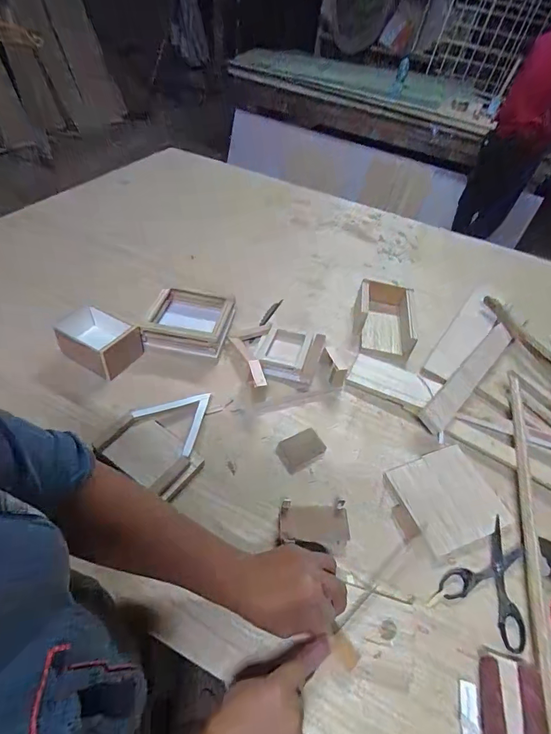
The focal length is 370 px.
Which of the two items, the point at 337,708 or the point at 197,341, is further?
the point at 197,341

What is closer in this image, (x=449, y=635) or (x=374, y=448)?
(x=449, y=635)

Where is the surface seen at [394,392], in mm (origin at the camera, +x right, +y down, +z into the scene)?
(207, 45, 638)

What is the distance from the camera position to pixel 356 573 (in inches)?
18.03

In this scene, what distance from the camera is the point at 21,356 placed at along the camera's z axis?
0.67 metres

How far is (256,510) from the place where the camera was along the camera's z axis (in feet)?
1.62

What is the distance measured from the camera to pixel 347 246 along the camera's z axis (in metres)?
0.97

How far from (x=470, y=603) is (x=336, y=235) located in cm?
85.8

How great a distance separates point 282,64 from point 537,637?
2.71m

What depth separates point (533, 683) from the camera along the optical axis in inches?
14.93

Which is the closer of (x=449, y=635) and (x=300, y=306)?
(x=449, y=635)

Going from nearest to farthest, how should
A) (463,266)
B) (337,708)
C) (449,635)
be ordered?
1. (337,708)
2. (449,635)
3. (463,266)

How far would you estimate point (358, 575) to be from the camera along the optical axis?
1.495 feet

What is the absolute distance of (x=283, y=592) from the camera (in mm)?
364

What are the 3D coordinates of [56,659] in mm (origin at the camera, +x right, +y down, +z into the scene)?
(-136, 182, 227)

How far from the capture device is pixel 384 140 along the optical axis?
8.071ft

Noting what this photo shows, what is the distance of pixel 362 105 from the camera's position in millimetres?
2246

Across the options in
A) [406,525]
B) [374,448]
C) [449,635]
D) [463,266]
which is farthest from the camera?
[463,266]

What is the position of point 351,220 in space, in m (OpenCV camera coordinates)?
(0.226, -0.431, 1.079)

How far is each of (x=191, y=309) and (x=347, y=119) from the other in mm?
2327

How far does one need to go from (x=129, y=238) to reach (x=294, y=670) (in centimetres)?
84.9

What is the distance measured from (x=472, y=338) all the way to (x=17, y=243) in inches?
39.88

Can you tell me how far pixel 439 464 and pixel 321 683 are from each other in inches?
12.81
